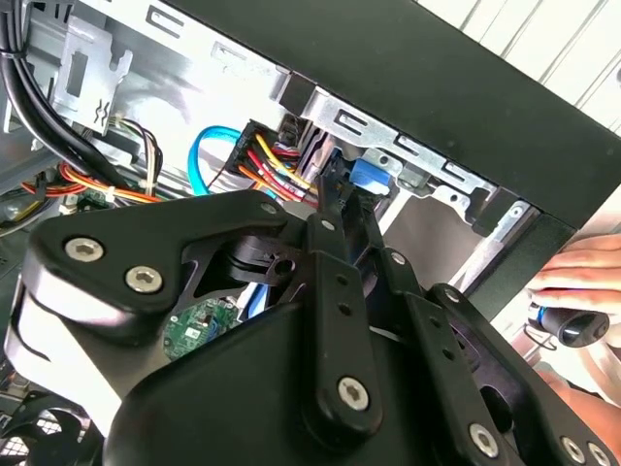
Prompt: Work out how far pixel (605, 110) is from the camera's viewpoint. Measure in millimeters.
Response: 307

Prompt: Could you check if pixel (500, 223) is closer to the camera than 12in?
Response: yep

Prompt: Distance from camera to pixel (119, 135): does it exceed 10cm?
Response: yep

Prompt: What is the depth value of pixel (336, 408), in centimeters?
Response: 6.1

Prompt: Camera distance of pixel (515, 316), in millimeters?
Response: 408

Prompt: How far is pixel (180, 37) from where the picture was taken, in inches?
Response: 4.9

